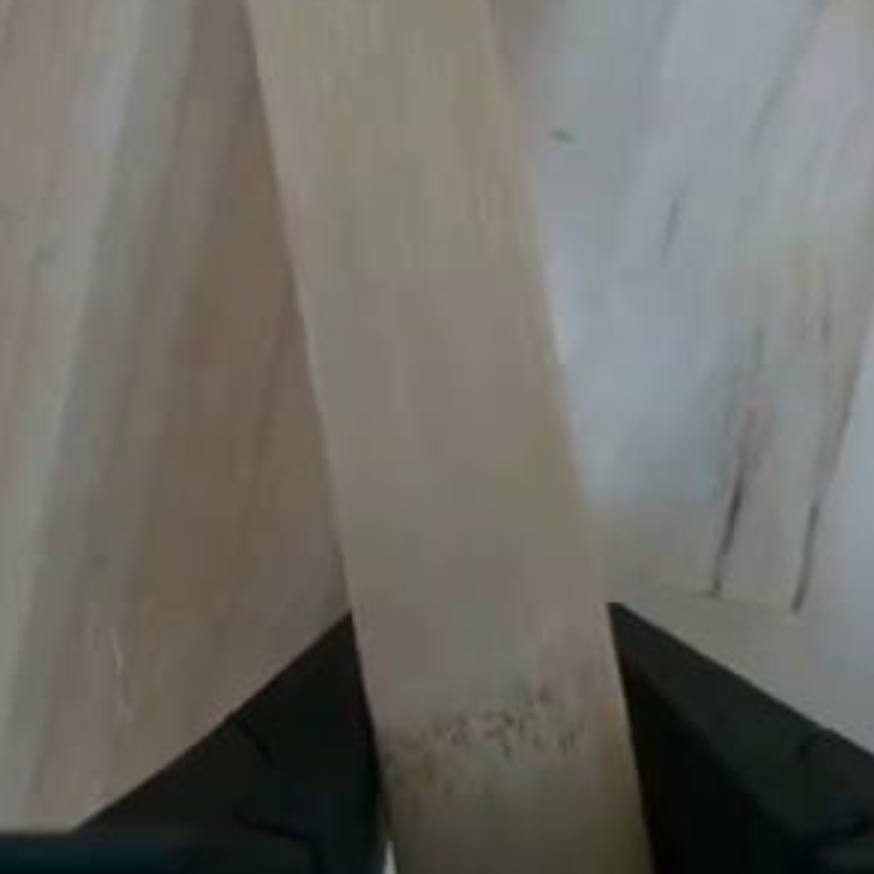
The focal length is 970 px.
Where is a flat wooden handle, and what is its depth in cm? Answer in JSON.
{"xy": [431, 410], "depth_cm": 8.3}
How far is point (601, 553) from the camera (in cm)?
10.8
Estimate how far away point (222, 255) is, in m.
0.102
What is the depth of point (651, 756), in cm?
7.9
